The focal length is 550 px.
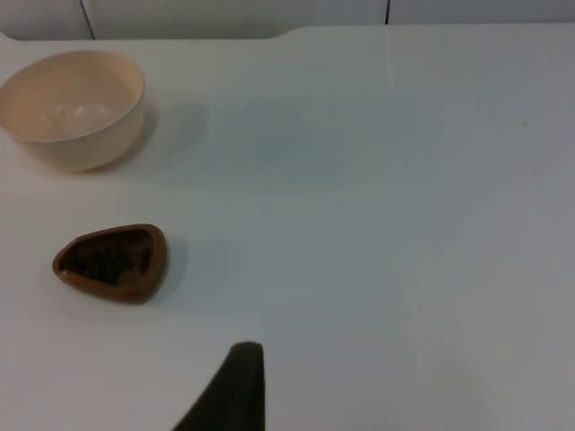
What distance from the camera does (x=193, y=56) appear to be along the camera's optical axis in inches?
27.35

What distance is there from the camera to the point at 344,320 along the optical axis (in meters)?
0.442

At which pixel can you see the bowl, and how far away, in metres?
(75, 107), 0.605 metres

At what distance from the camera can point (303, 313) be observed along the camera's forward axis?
1.466 ft

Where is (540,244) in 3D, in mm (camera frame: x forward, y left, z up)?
(482, -222, -12)

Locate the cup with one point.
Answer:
(114,262)

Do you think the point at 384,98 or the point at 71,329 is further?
the point at 384,98

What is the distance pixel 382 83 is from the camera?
64.4 cm

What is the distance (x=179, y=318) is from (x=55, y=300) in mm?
109

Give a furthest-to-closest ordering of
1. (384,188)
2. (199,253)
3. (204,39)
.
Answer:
(204,39), (384,188), (199,253)

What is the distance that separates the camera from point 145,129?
605 mm

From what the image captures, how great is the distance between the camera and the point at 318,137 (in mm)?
587

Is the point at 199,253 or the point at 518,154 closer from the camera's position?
the point at 199,253

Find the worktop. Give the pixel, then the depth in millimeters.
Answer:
(404, 224), 504 millimeters

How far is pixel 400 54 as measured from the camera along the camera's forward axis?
0.681m

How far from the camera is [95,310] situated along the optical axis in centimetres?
45.7

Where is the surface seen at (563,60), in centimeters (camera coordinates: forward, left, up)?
(65.8, -33.0, 20.4)

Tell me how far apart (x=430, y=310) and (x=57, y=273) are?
310 mm

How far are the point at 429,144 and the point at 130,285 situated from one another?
331 millimetres

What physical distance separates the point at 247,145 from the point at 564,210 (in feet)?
1.031
